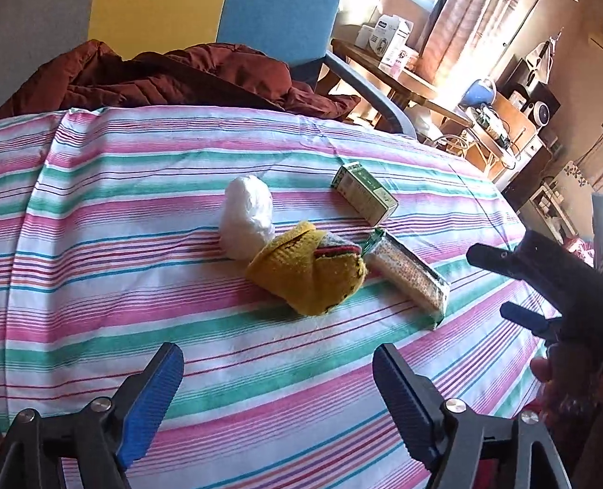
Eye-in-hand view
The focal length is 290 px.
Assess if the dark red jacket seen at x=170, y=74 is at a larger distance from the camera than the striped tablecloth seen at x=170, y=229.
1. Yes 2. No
1. Yes
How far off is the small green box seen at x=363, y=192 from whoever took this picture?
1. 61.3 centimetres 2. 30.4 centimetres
2. 30.4 centimetres
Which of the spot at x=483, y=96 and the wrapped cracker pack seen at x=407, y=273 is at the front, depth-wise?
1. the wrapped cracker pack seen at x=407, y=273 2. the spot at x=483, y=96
1. the wrapped cracker pack seen at x=407, y=273
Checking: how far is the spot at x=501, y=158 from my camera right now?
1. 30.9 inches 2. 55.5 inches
2. 55.5 inches
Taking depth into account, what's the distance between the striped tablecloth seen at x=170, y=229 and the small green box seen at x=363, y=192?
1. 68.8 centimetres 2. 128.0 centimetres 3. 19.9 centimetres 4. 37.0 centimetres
3. 19.9 centimetres
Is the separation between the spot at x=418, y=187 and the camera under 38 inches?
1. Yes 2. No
1. Yes
